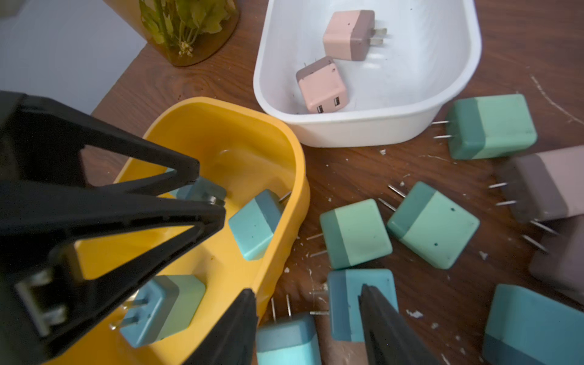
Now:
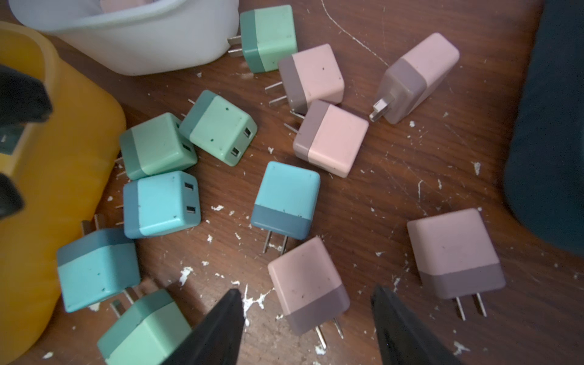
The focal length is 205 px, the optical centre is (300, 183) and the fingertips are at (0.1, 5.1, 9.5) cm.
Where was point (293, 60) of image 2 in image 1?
[542, 162]
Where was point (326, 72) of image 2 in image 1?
out of view
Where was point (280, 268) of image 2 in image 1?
out of view
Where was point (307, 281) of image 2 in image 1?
out of view
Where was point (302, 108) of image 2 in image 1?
[555, 219]
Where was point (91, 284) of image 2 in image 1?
out of view
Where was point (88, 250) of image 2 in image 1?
[289, 343]
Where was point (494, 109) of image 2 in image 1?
out of view
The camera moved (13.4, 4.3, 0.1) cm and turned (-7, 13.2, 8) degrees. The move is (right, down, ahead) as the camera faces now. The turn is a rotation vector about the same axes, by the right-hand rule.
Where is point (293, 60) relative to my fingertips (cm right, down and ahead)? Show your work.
Match in image 1: (542, 162)
Lens distortion: small
With the camera's turn undone = (542, 162) rotated by (7, -13.2, -8) degrees = (451, 118)
Parallax in x = 451 − 293 = 158 px
Pixels from centre = 451 − 300 = 151 px
Depth = (focal length × move right − pixels from centre × move ahead) ÷ parallax = (205 × 13.4 − 151 × 0.1) ÷ 158 = (2747 − 15.1) ÷ 158 = 2731.9 ÷ 158 = 17.3 cm
Right of the camera ≈ -0.6 cm
Down from the camera ≈ -9.7 cm
From the fingertips = (right, down, depth) − fingertips = (-0.6, -9.7, 17.3) − (0.1, 5.1, 9.5) = (-0.7, -14.8, 7.8) cm
If I closed now, would that point be between the fingertips? no
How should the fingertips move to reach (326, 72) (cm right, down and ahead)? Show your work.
Match in image 1: out of view, so can't triangulate
Depth by eye ≈ 16.7 cm
Right of the camera ≈ 2.1 cm
Down from the camera ≈ -8.4 cm
From the fingertips = (right, down, depth) − fingertips = (2.1, -8.4, 16.7) − (0.1, 5.1, 9.5) = (2.0, -13.5, 7.2) cm
If I closed now, would that point be between the fingertips? no
